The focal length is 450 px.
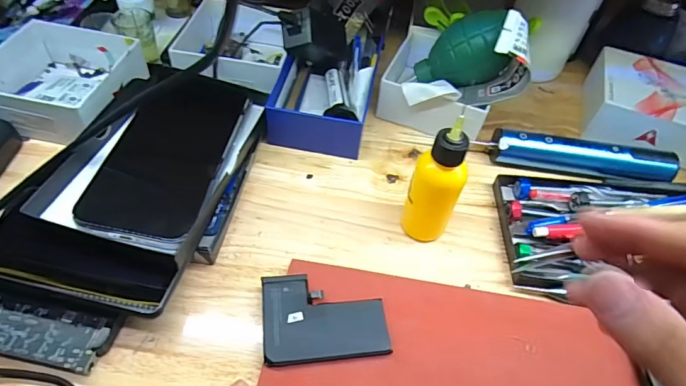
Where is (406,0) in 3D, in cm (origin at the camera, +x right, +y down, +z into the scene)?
(6.9, -21.0, 48.8)

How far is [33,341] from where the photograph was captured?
26.0cm

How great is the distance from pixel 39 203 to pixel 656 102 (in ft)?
1.63

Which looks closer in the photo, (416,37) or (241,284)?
(241,284)

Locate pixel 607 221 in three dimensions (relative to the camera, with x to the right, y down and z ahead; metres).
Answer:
(0.121, 0.013, 0.205)

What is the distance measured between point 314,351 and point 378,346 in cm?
3.9

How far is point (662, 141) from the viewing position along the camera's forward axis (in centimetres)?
40.6

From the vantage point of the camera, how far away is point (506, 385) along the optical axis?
266mm

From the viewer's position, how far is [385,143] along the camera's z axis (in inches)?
15.94

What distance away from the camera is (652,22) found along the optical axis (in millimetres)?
457

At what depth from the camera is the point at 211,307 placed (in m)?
0.29

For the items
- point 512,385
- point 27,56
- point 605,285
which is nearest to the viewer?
point 605,285

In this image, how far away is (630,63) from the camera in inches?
17.51

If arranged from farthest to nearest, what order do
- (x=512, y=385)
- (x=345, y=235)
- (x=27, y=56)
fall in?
1. (x=27, y=56)
2. (x=345, y=235)
3. (x=512, y=385)

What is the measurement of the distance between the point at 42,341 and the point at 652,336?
303 mm

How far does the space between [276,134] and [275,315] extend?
17.2cm

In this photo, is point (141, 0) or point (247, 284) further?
point (141, 0)

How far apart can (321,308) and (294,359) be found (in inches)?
1.43

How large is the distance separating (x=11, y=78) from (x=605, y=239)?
46.6 centimetres

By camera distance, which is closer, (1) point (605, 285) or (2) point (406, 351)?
(1) point (605, 285)

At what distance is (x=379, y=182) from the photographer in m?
0.38

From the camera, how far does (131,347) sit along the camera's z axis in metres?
0.27

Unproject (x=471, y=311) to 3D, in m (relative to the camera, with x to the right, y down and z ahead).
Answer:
(0.086, 0.080, 0.302)
